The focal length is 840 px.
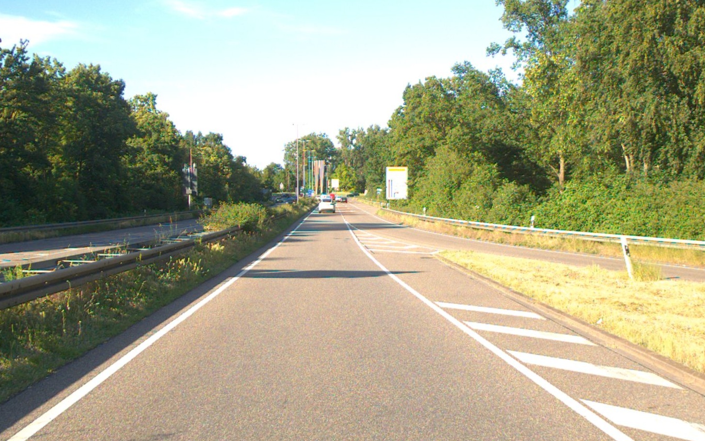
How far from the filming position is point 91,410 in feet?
21.2

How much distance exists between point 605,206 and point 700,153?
5.18 metres

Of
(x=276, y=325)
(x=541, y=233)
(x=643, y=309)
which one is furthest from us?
(x=541, y=233)

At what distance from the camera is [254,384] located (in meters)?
7.59

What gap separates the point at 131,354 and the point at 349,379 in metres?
2.67

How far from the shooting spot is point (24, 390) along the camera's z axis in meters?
7.11

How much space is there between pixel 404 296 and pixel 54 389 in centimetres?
857

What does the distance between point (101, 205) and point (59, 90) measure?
10505mm

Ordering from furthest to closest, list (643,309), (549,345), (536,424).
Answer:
(643,309), (549,345), (536,424)

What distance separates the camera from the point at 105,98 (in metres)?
71.9

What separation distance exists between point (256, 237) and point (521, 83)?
44.8 m

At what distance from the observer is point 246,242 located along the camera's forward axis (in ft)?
97.2

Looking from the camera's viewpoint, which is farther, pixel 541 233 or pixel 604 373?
pixel 541 233

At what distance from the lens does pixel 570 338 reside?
10325 millimetres

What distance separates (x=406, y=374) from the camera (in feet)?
26.3

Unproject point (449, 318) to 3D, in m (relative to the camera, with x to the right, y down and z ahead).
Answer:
(1.41, 1.35, 12.20)

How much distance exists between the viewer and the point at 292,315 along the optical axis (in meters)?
12.3

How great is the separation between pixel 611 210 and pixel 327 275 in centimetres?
1998

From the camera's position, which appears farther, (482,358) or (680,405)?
(482,358)

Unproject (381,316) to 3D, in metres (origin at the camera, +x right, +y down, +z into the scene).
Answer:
(0.43, 1.34, 12.36)

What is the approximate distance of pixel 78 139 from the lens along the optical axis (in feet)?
247

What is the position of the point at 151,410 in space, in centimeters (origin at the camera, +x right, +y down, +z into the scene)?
(-154, 138, 645)

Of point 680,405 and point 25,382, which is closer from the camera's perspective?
point 680,405
